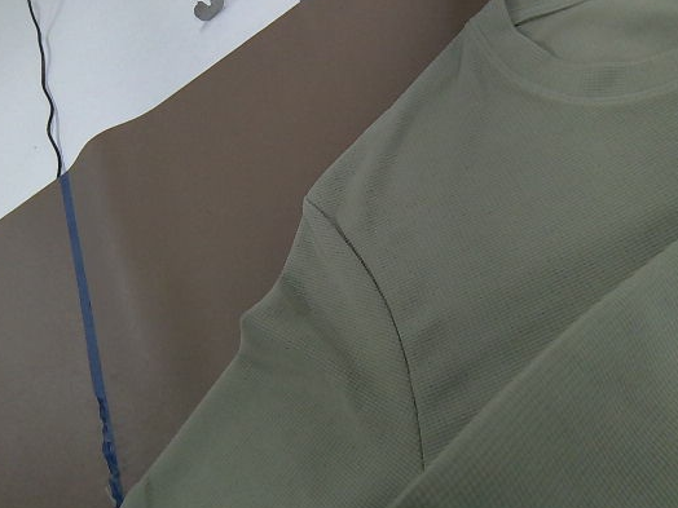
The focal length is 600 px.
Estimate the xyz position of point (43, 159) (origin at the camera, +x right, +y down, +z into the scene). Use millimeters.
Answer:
(-344, -110, 684)

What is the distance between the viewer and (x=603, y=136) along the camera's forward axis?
0.31 meters

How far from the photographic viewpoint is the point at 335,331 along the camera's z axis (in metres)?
0.34

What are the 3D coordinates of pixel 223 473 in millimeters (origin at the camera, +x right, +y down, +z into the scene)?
(-68, 129, 348)

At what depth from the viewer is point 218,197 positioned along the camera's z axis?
1.354ft

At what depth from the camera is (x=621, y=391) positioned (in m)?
0.20

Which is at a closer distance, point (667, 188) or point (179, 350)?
point (667, 188)

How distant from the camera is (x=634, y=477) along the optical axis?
0.19 m

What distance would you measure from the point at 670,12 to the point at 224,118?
28.2 centimetres

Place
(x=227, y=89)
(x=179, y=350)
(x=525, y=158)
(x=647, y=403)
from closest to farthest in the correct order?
(x=647, y=403)
(x=525, y=158)
(x=179, y=350)
(x=227, y=89)

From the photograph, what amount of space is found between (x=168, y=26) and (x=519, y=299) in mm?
526

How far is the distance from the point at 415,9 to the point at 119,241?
265mm

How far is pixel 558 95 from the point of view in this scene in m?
0.33

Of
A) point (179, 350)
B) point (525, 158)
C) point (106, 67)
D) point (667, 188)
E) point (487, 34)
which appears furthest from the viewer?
point (106, 67)

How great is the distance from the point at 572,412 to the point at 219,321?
24.4cm

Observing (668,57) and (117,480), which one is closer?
(668,57)

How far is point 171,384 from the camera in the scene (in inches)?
15.08

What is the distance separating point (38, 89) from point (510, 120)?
0.63m

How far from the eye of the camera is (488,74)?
1.152 feet

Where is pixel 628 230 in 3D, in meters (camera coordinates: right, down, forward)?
(0.139, -0.011, 0.293)

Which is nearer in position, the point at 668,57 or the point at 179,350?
the point at 668,57

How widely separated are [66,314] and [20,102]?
0.43 m

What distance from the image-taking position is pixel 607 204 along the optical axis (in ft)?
0.99
